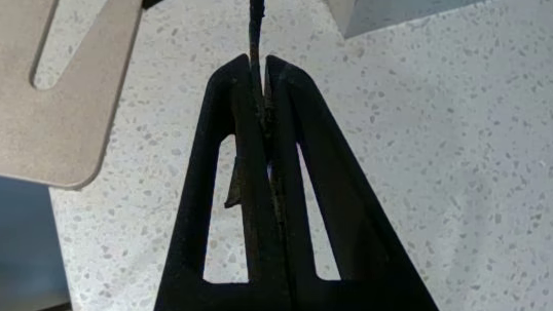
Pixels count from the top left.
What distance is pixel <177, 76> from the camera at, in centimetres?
About 34.1 cm from the camera.
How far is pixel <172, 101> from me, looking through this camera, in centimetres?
About 33.6 cm from the camera.
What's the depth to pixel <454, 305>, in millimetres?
It's roughly 319 mm from the lens.
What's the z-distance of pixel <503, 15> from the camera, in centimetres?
Roughly 37.3 cm.
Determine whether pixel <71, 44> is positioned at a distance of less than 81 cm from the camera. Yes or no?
yes
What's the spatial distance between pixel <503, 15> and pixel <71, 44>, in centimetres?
That's roughly 23.7 cm.
